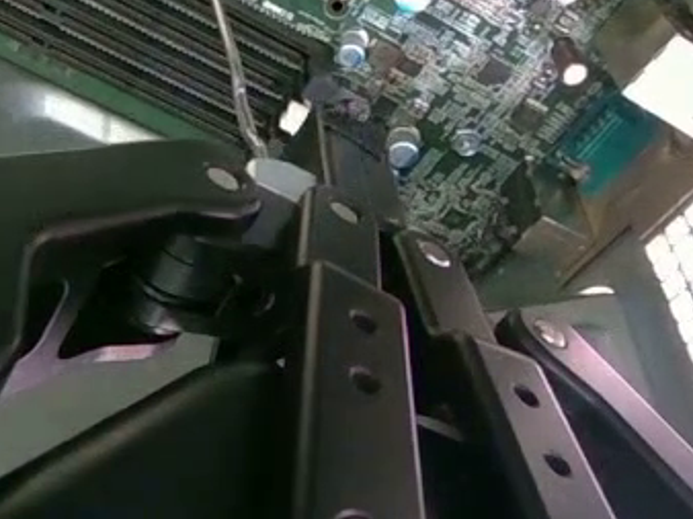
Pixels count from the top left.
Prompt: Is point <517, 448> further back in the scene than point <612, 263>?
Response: No.

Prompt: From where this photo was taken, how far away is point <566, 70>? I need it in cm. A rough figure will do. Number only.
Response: 19

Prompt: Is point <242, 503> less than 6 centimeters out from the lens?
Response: No.

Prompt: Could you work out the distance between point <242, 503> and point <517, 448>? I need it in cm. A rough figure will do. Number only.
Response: 3

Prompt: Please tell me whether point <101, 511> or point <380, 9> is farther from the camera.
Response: point <380, 9>

